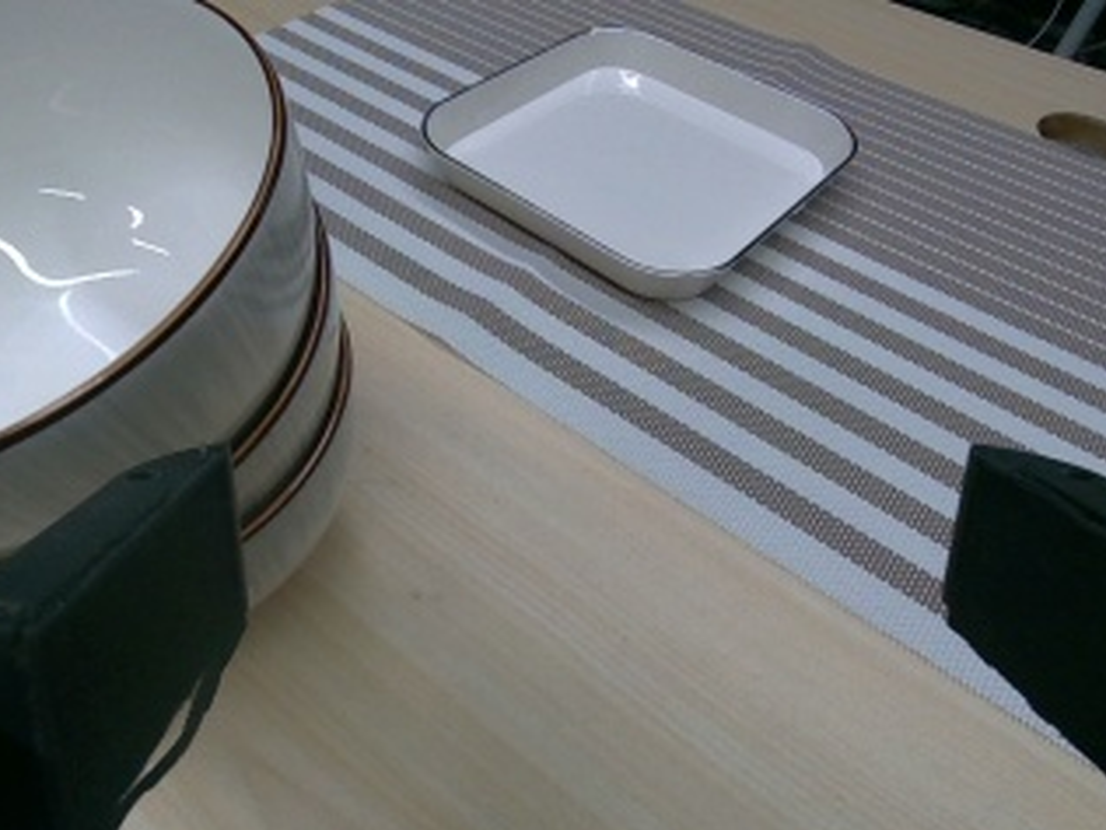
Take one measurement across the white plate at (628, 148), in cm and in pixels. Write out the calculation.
True size ≈ 14.6 cm
Opposite edges: (487, 79), (775, 223)
Size in the image = √((775 − 487)² + (223 − 79)²) = 322 px
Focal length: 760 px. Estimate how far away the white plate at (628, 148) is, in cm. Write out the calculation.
Distance = focal length × true size ÷ size in the image = 760 × 14.6 ÷ 322 = 34.5 cm
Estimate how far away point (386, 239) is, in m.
0.301
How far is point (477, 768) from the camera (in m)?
0.182
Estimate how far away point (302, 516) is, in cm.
16.6
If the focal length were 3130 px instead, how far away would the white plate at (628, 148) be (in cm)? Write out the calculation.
Distance = focal length × true size ÷ size in the image = 3130 × 14.6 ÷ 322 = 141.9 cm
